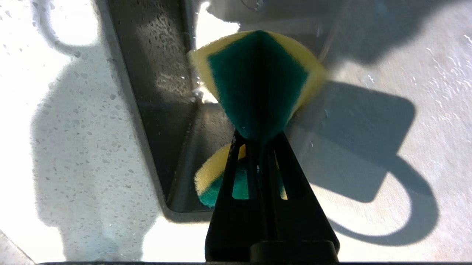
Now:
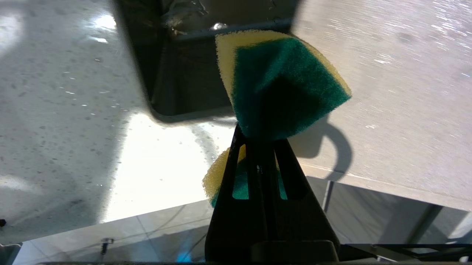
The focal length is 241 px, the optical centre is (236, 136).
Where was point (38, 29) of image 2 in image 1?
[88, 167]
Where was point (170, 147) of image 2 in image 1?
[176, 235]
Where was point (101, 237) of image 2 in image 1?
hidden
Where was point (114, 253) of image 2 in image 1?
hidden
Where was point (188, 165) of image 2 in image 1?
[190, 247]
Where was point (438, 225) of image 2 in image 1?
out of view
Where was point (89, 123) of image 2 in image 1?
[116, 218]
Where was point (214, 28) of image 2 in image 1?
hidden
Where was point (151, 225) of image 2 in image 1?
hidden
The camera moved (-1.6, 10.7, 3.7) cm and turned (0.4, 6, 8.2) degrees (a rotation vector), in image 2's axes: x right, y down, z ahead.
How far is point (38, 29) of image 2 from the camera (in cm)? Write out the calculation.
Match in image 1: (88, 167)
Lens distortion: small
Corrected for the turn = (88, 167) rotated by (-0.4, -6, -8.2) degrees = (57, 195)
Shift in y = 195 - 29 = 166 px
Pixels from centre = 195 - 136 = 59 px
Depth = (focal length * move down - pixels from centre * move ahead) / shift = (241 * 10.7 - 59 * 3.7) / 166 = (2578.7 - 218.3) / 166 = 2360.4 / 166 = 14.2 cm
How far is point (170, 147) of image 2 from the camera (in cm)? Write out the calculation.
Match in image 1: (176, 235)
Lens distortion: small
Corrected for the turn = (176, 235) rotated by (-0.4, -6, -8.2) degrees = (164, 250)
Shift in y = 250 - 147 = 103 px
Pixels from centre = 250 - 136 = 114 px
Depth = (focal length * move down - pixels from centre * move ahead) / shift = (241 * 10.7 - 114 * 3.7) / 103 = (2578.7 - 421.8) / 103 = 2156.9 / 103 = 20.9 cm
